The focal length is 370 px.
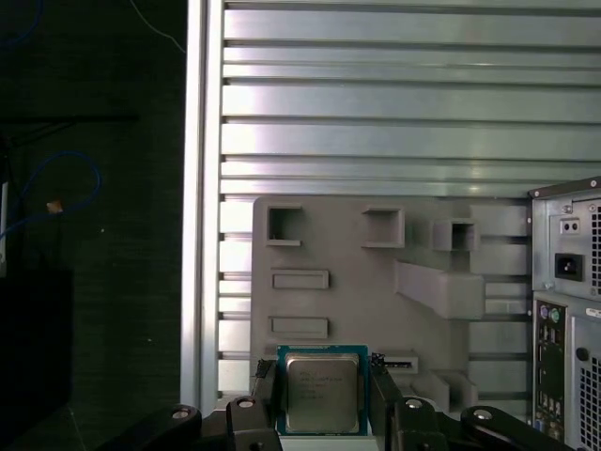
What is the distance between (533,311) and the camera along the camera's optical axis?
367 mm

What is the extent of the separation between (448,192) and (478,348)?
16.2cm

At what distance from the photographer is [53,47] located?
123.5 cm

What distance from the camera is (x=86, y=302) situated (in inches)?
47.51

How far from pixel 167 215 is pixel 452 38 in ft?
3.412

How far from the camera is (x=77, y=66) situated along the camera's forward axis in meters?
1.232

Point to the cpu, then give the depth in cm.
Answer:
(321, 393), 14.9 cm

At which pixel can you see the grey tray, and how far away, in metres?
(357,283), 0.369 metres

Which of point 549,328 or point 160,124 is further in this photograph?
point 160,124

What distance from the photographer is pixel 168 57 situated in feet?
4.041

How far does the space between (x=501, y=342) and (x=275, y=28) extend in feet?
1.306

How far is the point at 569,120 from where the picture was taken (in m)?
0.382

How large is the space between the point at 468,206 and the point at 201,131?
0.284 metres

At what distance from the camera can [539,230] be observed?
37.0cm

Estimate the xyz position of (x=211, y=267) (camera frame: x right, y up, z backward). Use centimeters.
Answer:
(-9.0, -3.8, -37.6)

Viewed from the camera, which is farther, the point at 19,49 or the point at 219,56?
the point at 19,49

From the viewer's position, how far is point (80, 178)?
1219 millimetres

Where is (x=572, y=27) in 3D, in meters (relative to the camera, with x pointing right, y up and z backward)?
(0.283, 0.211, -0.384)

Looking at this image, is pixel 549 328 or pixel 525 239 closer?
pixel 549 328

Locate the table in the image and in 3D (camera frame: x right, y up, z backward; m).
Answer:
[376,104], at (0.077, 0.129, -0.381)
